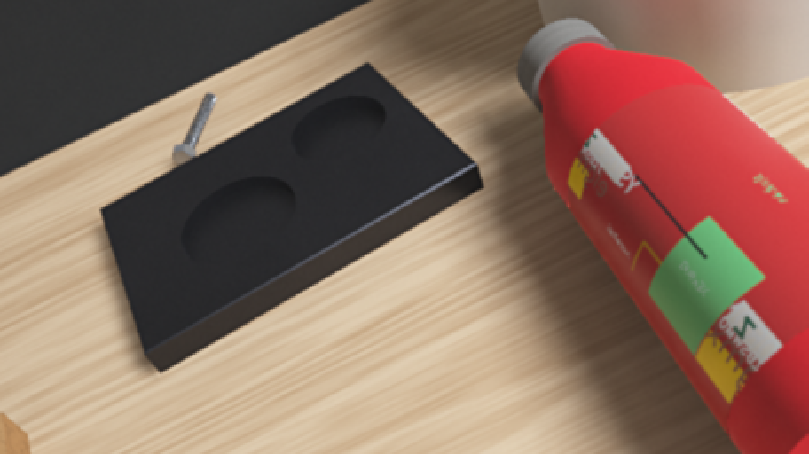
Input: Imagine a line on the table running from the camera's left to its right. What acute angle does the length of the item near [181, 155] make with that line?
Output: 83°
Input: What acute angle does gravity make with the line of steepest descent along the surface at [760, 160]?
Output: 70°
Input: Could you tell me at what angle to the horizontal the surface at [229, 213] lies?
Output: 0°
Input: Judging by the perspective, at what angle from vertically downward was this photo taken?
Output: 47°
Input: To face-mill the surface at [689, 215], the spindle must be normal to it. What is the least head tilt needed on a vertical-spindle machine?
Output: 29°
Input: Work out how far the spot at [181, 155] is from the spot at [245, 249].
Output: 8 cm
